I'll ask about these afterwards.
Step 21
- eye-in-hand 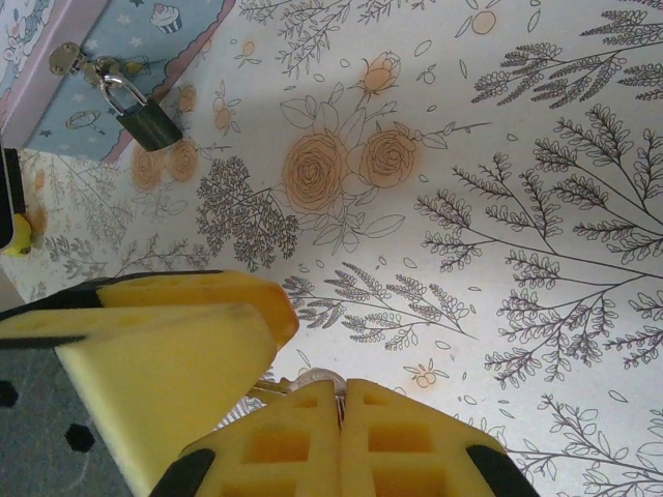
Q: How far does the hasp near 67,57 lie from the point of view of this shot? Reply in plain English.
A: The hasp near 67,57 sits 0.220 m from the camera.
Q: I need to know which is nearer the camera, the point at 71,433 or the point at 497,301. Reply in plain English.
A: When the point at 71,433 and the point at 497,301 are compared by distance to the camera, the closer is the point at 71,433.
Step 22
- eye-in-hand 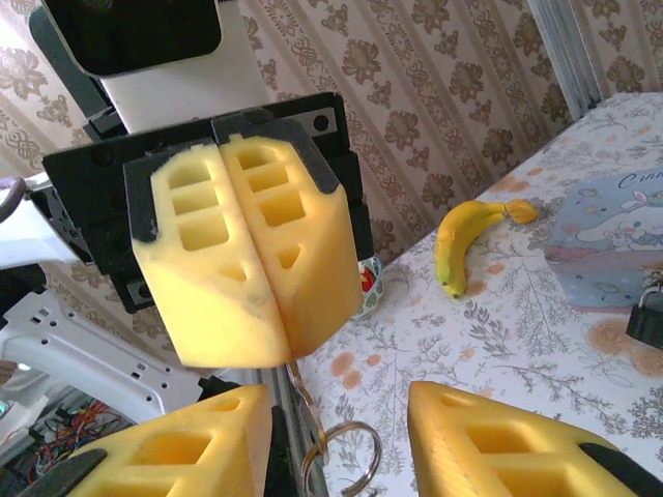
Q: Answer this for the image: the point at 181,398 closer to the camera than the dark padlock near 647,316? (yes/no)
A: No.
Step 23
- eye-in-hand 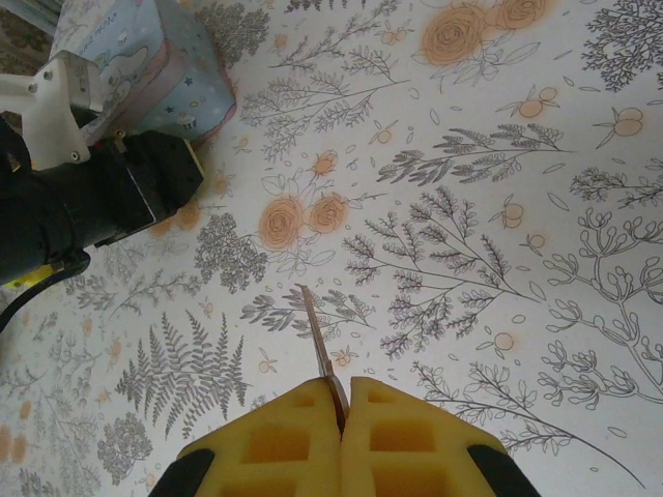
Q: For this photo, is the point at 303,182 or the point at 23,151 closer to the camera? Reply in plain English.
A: Looking at the point at 303,182 and the point at 23,151, what sits nearer the lens is the point at 23,151.
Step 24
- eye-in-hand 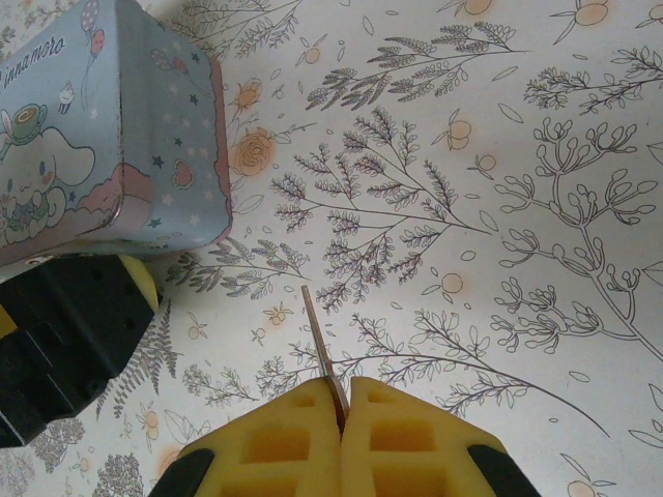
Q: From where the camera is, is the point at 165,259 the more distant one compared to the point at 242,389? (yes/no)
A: Yes.
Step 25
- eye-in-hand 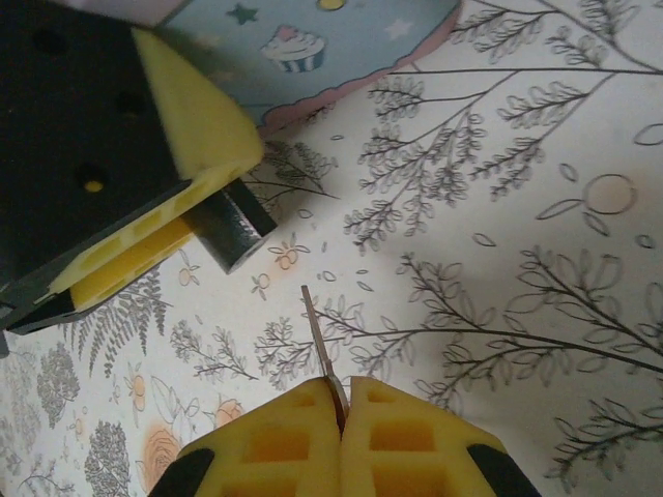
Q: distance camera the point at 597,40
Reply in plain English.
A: Seen from the camera, the point at 597,40 lies at a depth of 0.088 m.
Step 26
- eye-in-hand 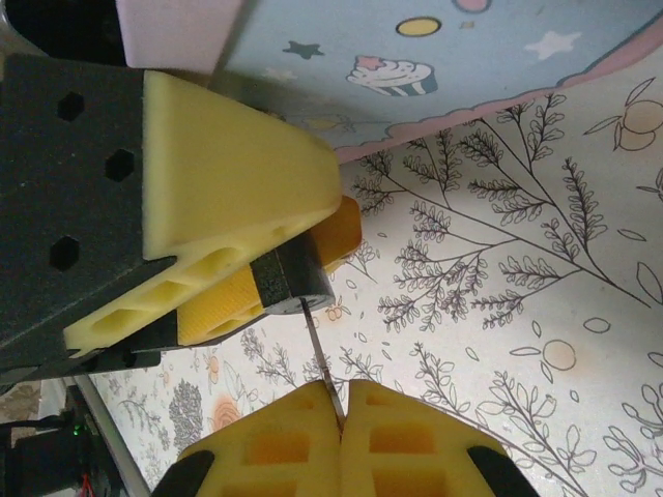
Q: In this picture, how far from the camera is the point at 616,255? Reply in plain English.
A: The point at 616,255 has a depth from the camera of 0.110 m.
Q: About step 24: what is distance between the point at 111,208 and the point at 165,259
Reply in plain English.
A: From the point at 111,208 to the point at 165,259 it is 0.099 m.
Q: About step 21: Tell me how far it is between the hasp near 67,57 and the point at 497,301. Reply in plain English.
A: Between the hasp near 67,57 and the point at 497,301, the distance is 0.253 m.
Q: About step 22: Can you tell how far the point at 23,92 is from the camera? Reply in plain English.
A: The range from the camera to the point at 23,92 is 0.566 m.
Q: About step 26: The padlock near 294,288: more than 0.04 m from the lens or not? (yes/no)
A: Yes.
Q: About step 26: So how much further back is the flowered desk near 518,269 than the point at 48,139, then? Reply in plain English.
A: Along the optical axis, the flowered desk near 518,269 is offset behind the point at 48,139 by 0.060 m.
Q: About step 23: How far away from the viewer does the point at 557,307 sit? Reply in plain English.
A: The camera sees the point at 557,307 at a depth of 0.199 m.
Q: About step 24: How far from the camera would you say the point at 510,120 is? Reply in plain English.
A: The point at 510,120 appears at a camera distance of 0.173 m.
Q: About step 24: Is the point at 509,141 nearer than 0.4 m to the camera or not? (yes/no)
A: Yes.
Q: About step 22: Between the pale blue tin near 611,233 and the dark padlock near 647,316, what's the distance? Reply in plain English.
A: Taking depth into account, the pale blue tin near 611,233 and the dark padlock near 647,316 are 0.078 m apart.
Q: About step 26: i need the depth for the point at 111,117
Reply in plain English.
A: The point at 111,117 appears at a camera distance of 0.067 m.
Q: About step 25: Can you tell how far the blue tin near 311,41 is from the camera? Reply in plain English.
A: The blue tin near 311,41 has a depth from the camera of 0.099 m.
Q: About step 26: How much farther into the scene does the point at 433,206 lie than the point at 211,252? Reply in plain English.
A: The range offset of the point at 433,206 beyond the point at 211,252 is 0.078 m.
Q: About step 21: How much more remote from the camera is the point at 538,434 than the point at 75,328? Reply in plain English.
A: Along the depth axis, the point at 538,434 lies beyond the point at 75,328 by 0.061 m.
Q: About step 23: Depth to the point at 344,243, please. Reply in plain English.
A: The estimated depth of the point at 344,243 from the camera is 0.270 m.
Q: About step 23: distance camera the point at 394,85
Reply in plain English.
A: The camera is separated from the point at 394,85 by 0.276 m.
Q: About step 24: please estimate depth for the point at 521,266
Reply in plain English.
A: The distance from the camera to the point at 521,266 is 0.165 m.
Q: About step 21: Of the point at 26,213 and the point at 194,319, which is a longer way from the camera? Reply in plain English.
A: Of the point at 26,213 and the point at 194,319, the one sitting further away is the point at 26,213.
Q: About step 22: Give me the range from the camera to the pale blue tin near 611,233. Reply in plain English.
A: The pale blue tin near 611,233 appears at a camera distance of 0.368 m.
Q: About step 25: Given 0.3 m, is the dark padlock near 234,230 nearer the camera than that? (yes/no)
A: Yes.
